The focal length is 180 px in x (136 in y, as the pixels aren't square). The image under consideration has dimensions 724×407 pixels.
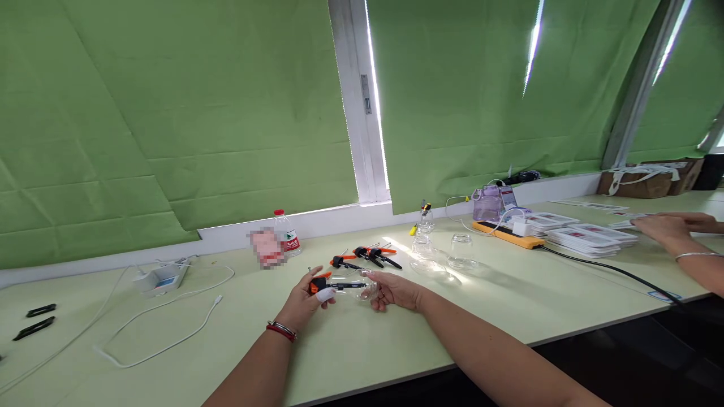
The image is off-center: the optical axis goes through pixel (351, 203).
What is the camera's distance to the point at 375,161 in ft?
2.690

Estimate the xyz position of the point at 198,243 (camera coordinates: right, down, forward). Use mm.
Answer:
(-641, 224, 756)

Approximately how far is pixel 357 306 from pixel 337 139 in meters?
0.688

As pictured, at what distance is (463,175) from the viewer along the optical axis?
90.1cm

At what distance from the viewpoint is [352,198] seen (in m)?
0.807

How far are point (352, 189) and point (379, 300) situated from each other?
0.540 meters

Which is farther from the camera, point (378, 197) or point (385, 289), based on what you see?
point (378, 197)

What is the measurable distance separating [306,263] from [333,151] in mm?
557

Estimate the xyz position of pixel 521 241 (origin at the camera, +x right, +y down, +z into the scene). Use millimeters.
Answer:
(518, 154, 551)

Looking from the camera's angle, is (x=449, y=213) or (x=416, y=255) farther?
(x=449, y=213)

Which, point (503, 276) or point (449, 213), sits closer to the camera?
point (503, 276)

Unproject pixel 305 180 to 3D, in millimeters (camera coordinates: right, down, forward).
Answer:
(-185, -122, 725)

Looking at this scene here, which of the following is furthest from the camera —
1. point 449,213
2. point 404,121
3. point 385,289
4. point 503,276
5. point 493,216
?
point 449,213

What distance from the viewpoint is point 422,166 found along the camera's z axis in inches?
31.24

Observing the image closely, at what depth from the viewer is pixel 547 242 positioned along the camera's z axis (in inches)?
21.39

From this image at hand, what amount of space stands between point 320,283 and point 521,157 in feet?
4.242

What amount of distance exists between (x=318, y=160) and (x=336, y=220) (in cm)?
34.6

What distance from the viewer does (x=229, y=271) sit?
0.611m

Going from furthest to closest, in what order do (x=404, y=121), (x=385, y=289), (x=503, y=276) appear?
(x=404, y=121) > (x=503, y=276) > (x=385, y=289)

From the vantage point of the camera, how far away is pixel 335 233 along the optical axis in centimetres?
82.4

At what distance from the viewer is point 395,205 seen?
0.825 metres

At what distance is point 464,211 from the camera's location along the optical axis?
2.945ft

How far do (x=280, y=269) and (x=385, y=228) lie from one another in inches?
19.61
